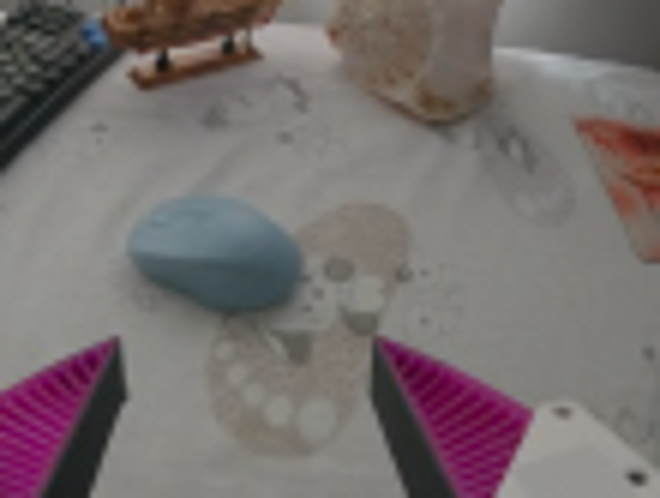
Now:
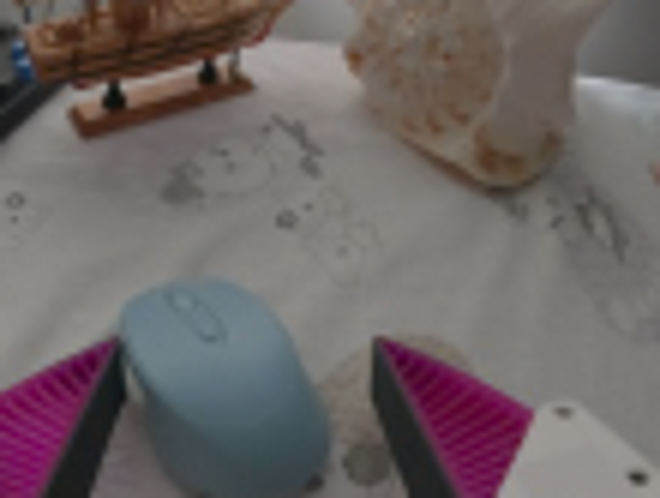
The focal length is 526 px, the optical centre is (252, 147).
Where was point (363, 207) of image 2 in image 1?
[337, 131]
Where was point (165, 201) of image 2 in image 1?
[203, 126]
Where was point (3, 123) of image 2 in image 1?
[84, 78]
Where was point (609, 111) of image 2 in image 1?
[541, 76]
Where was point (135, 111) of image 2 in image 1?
[178, 71]
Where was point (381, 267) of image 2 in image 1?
[347, 165]
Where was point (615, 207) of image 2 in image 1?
[530, 139]
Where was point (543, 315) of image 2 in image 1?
[461, 199]
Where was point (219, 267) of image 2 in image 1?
[241, 163]
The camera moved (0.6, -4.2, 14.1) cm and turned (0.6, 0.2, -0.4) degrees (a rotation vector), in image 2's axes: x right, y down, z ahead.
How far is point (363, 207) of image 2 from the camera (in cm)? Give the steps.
In image 1: (337, 131)
Lens distortion: small
With the camera's turn undone = (337, 131) rotated by (-0.6, -0.2, 0.4) degrees = (335, 137)
Parallax in y = 137 − 207 = -70 px
Pixels from centre = 137 − 147 = -10 px
Depth = (focal length × move down − pixels from centre × move ahead) / parallax = (526 × (-4.2) − (-10) × 14.1) / (-70) = (-2209.2 − (-141)) / (-70) = -2068.2 / (-70) = 29.5 cm
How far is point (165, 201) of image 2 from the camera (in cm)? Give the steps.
In image 1: (203, 126)
Lens distortion: small
With the camera's turn undone = (203, 126) rotated by (-0.6, -0.2, 0.4) degrees = (201, 131)
Parallax in y = 131 − 201 = -70 px
Pixels from centre = 131 − 147 = -16 px
Depth = (focal length × move down − pixels from centre × move ahead) / parallax = (526 × (-4.2) − (-16) × 14.1) / (-70) = (-2209.2 − (-225.6)) / (-70) = -1983.6 / (-70) = 28.3 cm
